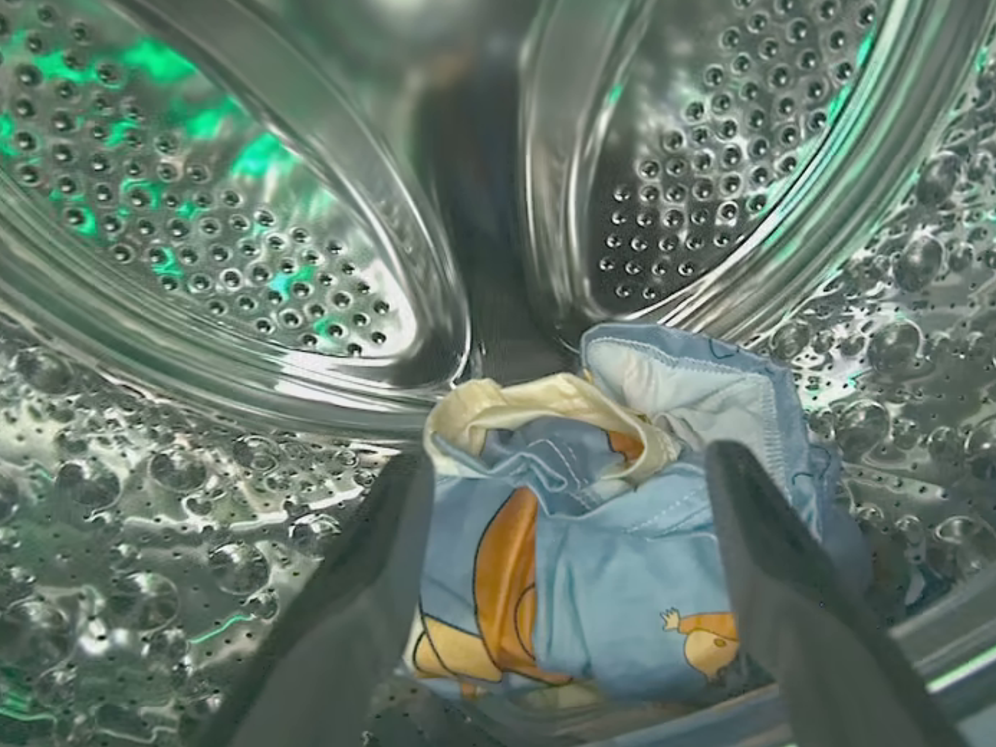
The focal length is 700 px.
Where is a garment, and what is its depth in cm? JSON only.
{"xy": [584, 579], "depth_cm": 21.8}
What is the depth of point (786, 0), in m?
0.319
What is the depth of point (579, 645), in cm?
21.9
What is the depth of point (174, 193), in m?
0.349
